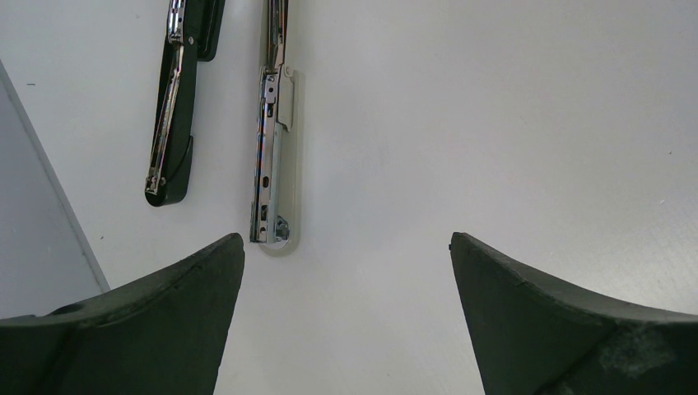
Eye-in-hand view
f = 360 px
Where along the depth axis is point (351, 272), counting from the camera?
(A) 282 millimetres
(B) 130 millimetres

A

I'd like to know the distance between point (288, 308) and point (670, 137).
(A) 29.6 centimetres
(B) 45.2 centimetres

A

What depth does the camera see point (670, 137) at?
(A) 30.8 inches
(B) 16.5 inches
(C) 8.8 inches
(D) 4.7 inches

C

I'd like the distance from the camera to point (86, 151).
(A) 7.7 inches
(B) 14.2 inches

B

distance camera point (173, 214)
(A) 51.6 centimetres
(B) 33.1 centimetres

B

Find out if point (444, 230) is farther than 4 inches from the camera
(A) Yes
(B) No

A

